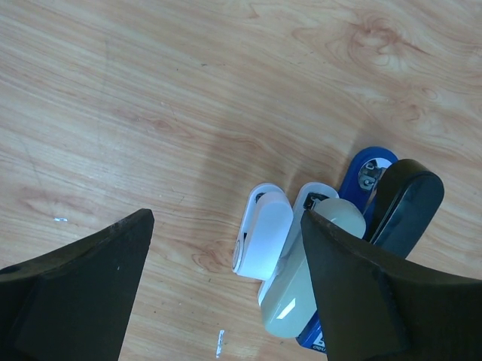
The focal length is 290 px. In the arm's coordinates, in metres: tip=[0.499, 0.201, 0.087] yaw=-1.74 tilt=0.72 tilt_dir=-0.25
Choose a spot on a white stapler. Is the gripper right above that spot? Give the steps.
White stapler: at (263, 237)
Going straight down, the gripper lands at: (223, 192)
Offset right in the picture ≈ 0.024 m
Offset up in the picture ≈ -0.022 m
Picture right, in the arm's axes = (cos(yaw), sin(yaw)) = (cos(-1.74), sin(-1.74)) = (-0.168, -0.986)
Picture up, in the arm's axes = (-sin(yaw), cos(yaw)) = (0.986, -0.168)
Move = offset right * picture right + offset up * picture up = 0.024 * (-0.168, -0.986) + (-0.022) * (0.986, -0.168) = (-0.026, -0.020) m
New position = tip + move = (0.499, 0.201) + (-0.026, -0.020) = (0.473, 0.181) m
Length of the move = sqrt((-0.026)^2 + (-0.020)^2) = 0.033 m
Lined up (within 0.02 m)? 0.033 >= 0.02, so no
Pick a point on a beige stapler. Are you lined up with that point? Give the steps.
Beige stapler: at (302, 285)
Going straight down, the gripper lands at: (223, 192)
Offset right in the picture ≈ 0.047 m
Offset up in the picture ≈ -0.051 m
Picture right, in the arm's axes = (cos(yaw), sin(yaw)) = (cos(-1.74), sin(-1.74)) = (-0.168, -0.986)
Picture up, in the arm's axes = (-sin(yaw), cos(yaw)) = (0.986, -0.168)
Move = offset right * picture right + offset up * picture up = 0.047 * (-0.168, -0.986) + (-0.051) * (0.986, -0.168) = (-0.058, -0.038) m
New position = tip + move = (0.499, 0.201) + (-0.058, -0.038) = (0.441, 0.163) m
Length of the move = sqrt((-0.058)^2 + (-0.038)^2) = 0.069 m
Lined up (within 0.02 m)? 0.069 >= 0.02, so no
